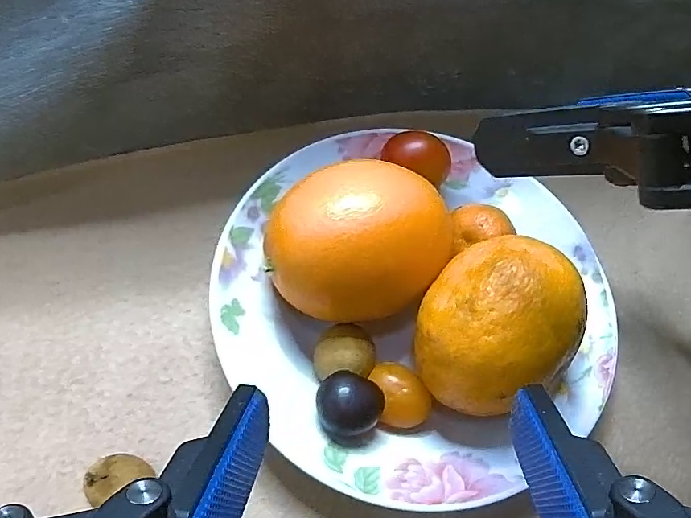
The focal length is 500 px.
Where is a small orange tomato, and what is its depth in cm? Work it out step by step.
Pixel: (400, 394)
Endpoints: (394, 363), (411, 429)
Apparent span = sqrt((411 - 394)^2 + (429 - 363)^2) = 68 px
Real span: about 2.7 cm
Distance = focal length * real span / apparent span = 500 * 2.7 / 68 = 19.9 cm
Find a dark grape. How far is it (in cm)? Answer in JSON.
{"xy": [349, 403], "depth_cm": 16.8}
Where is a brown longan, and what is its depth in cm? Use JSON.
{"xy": [114, 474], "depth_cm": 14.7}
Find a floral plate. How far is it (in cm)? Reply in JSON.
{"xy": [441, 483], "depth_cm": 16.8}
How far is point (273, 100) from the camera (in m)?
0.23
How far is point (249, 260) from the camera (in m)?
0.20
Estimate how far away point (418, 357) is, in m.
0.18
